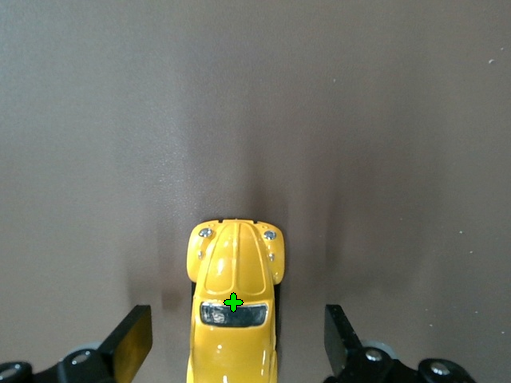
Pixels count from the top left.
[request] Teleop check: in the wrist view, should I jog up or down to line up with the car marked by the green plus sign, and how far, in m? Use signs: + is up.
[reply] 0.018
